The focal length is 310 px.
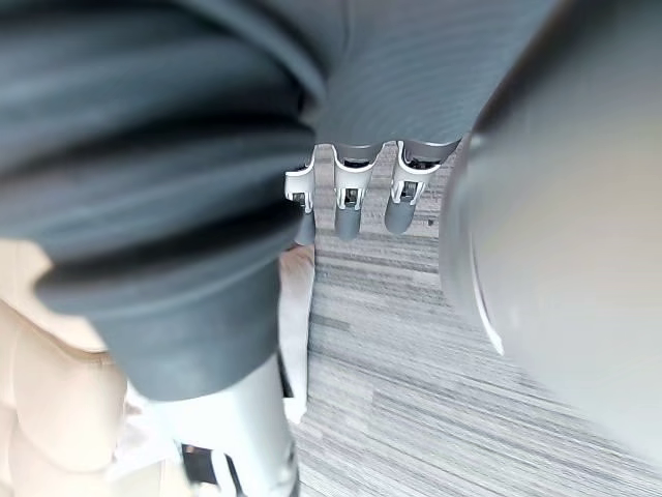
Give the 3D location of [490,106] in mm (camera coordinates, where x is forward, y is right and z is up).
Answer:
(102, 55, 51)

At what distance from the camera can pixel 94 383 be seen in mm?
542

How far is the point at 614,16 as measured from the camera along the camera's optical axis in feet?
0.221

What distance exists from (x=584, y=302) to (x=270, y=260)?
0.076m

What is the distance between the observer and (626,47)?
0.066m

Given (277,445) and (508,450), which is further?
(508,450)

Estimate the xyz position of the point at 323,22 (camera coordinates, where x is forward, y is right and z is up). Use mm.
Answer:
(49, 0, 38)

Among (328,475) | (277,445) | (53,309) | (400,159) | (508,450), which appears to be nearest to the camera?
(53,309)

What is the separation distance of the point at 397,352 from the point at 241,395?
590 millimetres

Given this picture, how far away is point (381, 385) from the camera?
63.6cm

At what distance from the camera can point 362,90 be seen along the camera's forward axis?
2.87 inches

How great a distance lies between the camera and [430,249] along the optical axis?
0.575 m

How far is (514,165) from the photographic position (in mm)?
91

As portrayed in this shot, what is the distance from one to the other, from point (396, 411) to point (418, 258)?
0.308 meters

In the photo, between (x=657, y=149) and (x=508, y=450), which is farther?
(x=508, y=450)

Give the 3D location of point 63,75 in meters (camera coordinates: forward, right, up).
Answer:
(0.036, -0.030, 0.022)

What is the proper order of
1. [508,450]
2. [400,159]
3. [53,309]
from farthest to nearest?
[508,450], [400,159], [53,309]

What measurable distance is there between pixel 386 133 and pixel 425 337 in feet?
1.802

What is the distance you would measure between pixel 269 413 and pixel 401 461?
2.199ft

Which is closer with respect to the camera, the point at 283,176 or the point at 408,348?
the point at 283,176

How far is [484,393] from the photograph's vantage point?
1.744ft

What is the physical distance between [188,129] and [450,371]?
61.3 cm

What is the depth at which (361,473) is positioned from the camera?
665 millimetres
